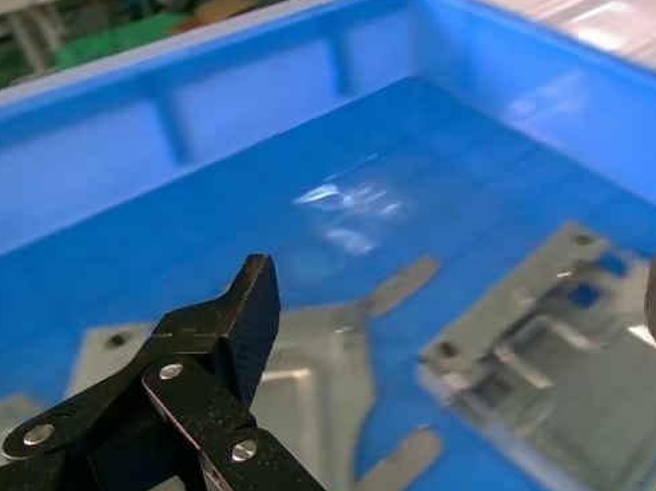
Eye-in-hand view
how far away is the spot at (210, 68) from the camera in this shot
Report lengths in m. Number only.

0.366

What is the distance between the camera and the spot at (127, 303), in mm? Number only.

317

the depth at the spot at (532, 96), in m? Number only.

0.362

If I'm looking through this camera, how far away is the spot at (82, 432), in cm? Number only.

10.2

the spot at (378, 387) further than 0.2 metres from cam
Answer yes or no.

Yes.

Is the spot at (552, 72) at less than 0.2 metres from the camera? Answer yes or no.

No.

